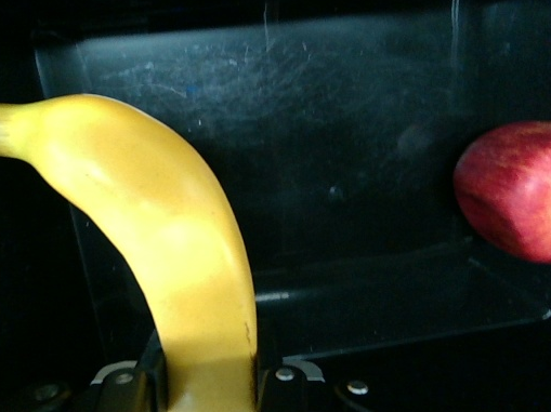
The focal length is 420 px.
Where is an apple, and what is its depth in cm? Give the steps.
Pixel: (519, 177)
Edges: (519, 122), (519, 256)
Size in the image = 256 - 122 = 134 px
Real size ≈ 6.8 cm
Distance from the camera = focal length · real size / size in the image = 420 · 6.8 / 134 = 21.3 cm
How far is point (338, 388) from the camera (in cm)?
11.0
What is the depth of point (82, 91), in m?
0.21
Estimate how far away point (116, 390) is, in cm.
11.1
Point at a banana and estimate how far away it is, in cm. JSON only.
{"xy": [110, 158], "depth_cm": 12.1}
